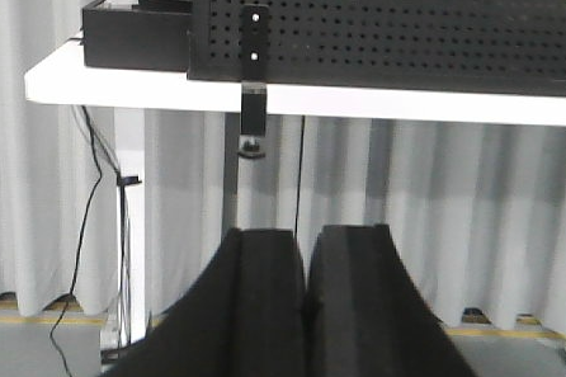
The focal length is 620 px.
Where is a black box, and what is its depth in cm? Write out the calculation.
Position in the image: (127, 36)
Edge pixels: (83, 27), (190, 32)
Size in pixels = sqrt((190 - 83)**2 + (32 - 27)**2) = 107 px
Real size ~ 12.3 cm
Depth = focal length * real size / size in pixels = 620 * 12.3 / 107 = 71.3 cm
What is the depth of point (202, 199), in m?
1.53
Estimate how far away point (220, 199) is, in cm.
151.3
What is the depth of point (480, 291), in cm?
168.8
